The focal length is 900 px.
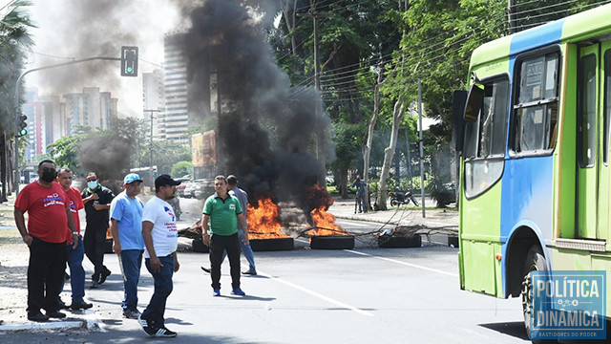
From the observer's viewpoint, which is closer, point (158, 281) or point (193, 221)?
point (158, 281)

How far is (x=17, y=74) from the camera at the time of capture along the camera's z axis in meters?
45.5

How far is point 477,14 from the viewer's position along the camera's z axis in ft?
103

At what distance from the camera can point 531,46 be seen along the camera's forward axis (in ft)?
28.8

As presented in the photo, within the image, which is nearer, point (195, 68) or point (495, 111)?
point (495, 111)

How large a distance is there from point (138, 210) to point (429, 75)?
91.1 ft

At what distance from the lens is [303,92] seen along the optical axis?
125ft

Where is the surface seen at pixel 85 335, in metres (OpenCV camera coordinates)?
(-2.30, 1.71, 9.41)

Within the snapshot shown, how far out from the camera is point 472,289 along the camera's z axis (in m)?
9.98

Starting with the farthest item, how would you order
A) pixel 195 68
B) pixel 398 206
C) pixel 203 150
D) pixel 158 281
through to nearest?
pixel 398 206 > pixel 203 150 > pixel 195 68 > pixel 158 281

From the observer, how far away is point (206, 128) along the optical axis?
32531mm

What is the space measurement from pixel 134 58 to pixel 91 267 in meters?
12.9

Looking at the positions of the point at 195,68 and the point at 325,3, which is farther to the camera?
the point at 325,3

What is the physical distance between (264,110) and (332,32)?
65.4ft

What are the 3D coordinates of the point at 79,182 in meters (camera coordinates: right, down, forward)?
(-15.87, 0.70, 63.28)

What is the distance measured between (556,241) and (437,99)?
32353 millimetres

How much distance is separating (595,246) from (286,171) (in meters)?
21.1

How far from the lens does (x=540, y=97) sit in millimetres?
8609

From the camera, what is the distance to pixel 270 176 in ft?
90.6

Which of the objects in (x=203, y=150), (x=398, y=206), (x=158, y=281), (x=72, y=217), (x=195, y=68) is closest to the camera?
(x=158, y=281)

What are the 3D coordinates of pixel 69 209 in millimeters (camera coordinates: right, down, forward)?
(-2883, 460, 10984)

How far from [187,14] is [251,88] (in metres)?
3.29

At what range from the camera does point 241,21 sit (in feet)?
100
